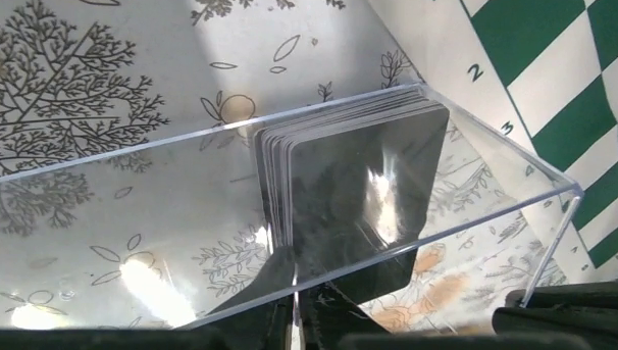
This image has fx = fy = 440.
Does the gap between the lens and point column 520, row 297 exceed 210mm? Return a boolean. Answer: False
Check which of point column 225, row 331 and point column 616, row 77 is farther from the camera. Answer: point column 616, row 77
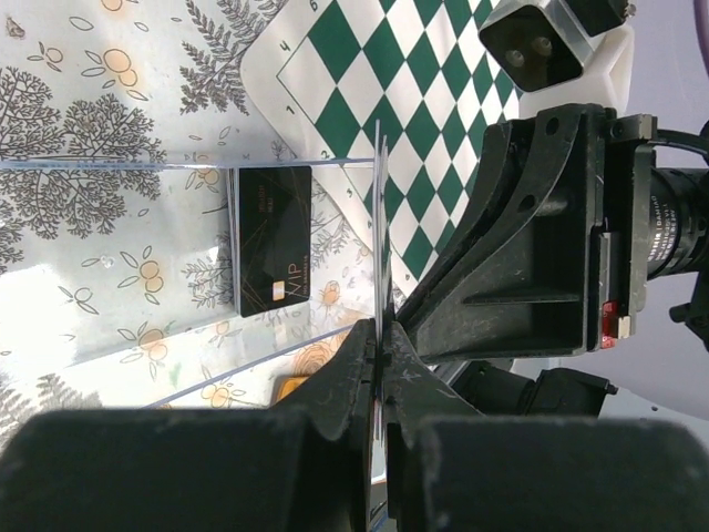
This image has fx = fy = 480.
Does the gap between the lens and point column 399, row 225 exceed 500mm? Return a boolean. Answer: False
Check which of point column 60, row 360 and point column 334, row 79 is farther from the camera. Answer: point column 334, row 79
